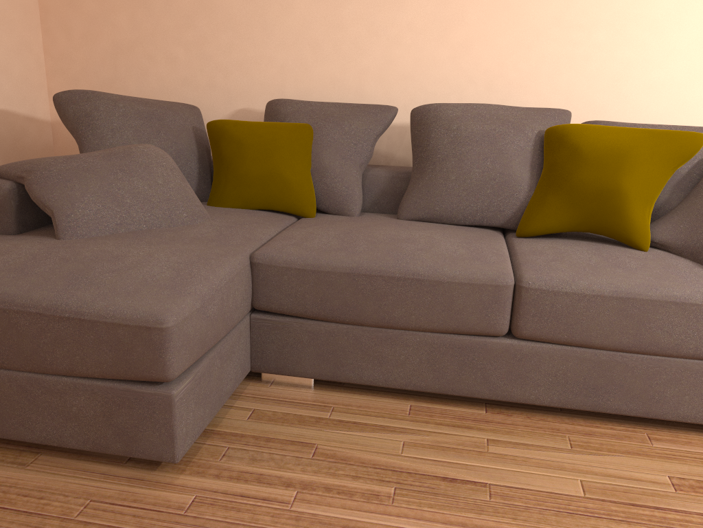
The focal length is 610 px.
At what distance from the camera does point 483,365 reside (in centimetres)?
227

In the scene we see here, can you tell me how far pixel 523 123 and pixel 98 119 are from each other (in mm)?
2019

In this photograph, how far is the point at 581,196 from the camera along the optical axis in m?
2.53

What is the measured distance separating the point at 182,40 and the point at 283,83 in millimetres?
656

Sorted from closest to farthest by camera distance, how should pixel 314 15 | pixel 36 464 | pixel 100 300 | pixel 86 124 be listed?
pixel 100 300
pixel 36 464
pixel 86 124
pixel 314 15

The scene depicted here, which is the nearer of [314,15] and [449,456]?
[449,456]

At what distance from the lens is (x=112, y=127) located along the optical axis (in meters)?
2.91

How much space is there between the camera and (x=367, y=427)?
2.19 metres

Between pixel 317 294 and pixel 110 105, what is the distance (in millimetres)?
1528

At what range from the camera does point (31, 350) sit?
1837mm

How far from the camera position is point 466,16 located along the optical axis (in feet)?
10.8

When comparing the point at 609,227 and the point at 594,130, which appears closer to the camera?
the point at 609,227

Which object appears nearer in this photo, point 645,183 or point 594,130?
point 645,183

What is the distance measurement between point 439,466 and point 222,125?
77.9 inches

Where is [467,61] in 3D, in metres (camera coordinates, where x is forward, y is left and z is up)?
(3.35, -0.64, 1.11)

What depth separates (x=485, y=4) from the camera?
3.25m

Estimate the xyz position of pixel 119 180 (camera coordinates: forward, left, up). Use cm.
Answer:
(248, 94, 34)

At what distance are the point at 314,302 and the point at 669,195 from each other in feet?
5.21

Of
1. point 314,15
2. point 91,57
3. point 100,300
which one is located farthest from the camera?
point 91,57

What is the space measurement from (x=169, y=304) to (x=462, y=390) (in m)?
1.15

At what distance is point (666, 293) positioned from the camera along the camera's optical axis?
208 centimetres

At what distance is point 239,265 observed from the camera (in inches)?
88.6

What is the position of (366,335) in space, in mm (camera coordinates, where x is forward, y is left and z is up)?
(2326, -56, -271)
